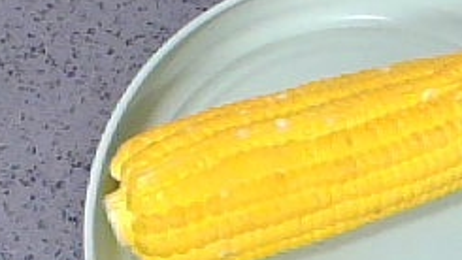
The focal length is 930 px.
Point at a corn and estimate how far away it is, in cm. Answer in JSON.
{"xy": [236, 183], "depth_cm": 27.2}
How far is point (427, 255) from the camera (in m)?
0.31
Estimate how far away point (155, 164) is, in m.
0.27
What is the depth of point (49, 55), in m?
0.34
